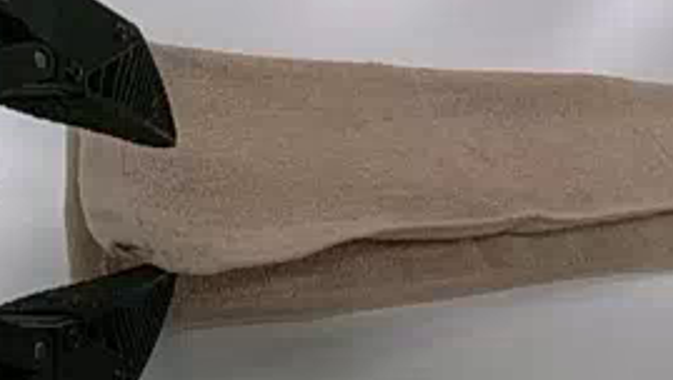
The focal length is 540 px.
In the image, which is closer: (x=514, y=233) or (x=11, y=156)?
(x=11, y=156)

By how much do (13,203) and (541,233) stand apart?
10.93 inches

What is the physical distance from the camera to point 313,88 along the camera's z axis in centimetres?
34.2

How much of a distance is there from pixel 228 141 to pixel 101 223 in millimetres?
85

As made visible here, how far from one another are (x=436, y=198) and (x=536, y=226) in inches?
2.53

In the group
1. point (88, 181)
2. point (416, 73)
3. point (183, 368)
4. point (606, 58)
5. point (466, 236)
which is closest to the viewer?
point (183, 368)

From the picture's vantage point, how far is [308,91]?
34.0cm

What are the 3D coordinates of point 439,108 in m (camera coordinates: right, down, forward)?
(0.069, -0.055, 0.363)

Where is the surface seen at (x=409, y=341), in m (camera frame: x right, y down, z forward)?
(0.034, 0.070, 0.249)

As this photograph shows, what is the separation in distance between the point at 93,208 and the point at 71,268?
3.0 cm

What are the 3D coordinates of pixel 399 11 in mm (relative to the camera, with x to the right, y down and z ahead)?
(53, -150, 457)

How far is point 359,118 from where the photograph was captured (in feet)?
1.11

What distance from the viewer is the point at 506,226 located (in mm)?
308

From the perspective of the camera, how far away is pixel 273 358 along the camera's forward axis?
0.23m

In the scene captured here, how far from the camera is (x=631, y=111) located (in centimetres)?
42.7

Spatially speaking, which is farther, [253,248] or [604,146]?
[604,146]

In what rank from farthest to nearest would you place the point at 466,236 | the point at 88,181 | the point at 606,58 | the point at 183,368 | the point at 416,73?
the point at 606,58
the point at 416,73
the point at 466,236
the point at 88,181
the point at 183,368

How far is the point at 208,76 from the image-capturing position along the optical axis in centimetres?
32.5

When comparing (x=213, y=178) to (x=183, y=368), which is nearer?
(x=183, y=368)

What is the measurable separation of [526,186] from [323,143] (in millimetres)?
132

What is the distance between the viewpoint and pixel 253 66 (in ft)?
1.10

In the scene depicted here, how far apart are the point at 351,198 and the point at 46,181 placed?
148 mm

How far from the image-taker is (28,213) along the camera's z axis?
23.9 centimetres
